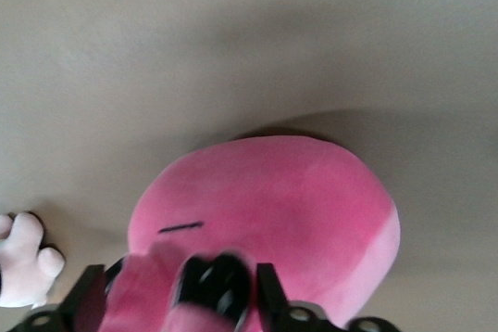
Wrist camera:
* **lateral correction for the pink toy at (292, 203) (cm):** right: 5.7
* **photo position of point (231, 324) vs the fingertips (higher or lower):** lower
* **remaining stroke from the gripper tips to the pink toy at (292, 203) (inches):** 1.0
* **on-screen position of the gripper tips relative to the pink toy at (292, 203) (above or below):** below
